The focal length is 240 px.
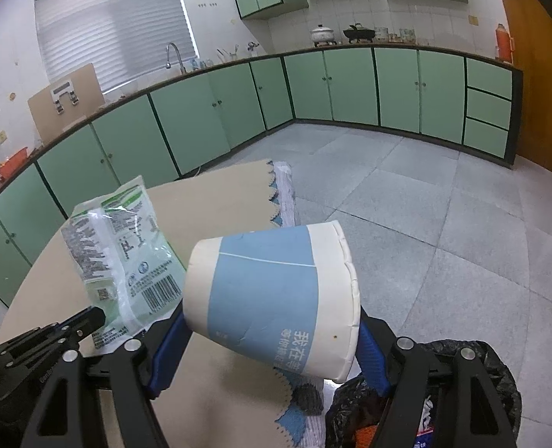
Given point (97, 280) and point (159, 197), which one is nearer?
point (97, 280)

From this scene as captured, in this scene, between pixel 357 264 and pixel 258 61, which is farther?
pixel 258 61

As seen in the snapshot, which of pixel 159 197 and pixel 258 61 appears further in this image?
pixel 258 61

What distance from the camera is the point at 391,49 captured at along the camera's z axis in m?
1.259

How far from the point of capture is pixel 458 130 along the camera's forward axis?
127.8 centimetres

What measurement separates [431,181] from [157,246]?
1375 mm

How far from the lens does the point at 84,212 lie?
191 millimetres

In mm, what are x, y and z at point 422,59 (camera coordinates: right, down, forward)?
(1053, -1189, 1146)

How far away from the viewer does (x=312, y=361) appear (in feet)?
0.261

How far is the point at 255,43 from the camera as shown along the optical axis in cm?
217.0

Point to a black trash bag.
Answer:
(492, 372)

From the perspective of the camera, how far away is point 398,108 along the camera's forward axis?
1.548 metres

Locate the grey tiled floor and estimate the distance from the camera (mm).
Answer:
(442,210), 923 mm

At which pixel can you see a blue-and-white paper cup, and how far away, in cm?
(268, 295), 8.9 cm

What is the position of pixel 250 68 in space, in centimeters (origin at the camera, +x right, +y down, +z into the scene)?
(-21.3, -137.0, 174.8)

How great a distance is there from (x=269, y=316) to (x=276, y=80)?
2405mm

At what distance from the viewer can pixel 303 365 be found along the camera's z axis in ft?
0.267

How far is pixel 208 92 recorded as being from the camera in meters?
1.571

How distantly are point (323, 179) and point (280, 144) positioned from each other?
2.488ft

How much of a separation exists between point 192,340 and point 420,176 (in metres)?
1.405
